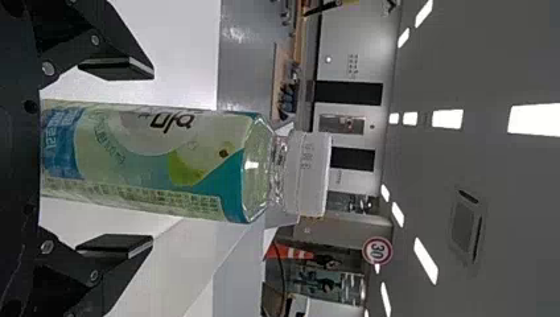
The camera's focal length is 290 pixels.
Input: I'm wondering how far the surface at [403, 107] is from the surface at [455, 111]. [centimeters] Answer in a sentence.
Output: The surface at [403, 107] lies at a distance from the surface at [455, 111] of about 406.2 cm.
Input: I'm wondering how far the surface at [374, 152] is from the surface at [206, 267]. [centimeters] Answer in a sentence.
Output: The surface at [374, 152] lies at a distance from the surface at [206, 267] of about 1110.0 cm.
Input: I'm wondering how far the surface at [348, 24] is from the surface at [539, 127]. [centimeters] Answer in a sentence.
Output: The surface at [348, 24] lies at a distance from the surface at [539, 127] of about 916.8 cm.
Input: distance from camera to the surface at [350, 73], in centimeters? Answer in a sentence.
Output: The estimated depth of the surface at [350, 73] from the camera is 1060.4 cm.
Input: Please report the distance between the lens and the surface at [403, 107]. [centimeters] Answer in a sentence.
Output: The camera sees the surface at [403, 107] at a depth of 840.6 cm.
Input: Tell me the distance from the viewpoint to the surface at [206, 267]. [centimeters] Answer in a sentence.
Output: Along the camera's viewing axis, the surface at [206, 267] is 27.4 cm out.
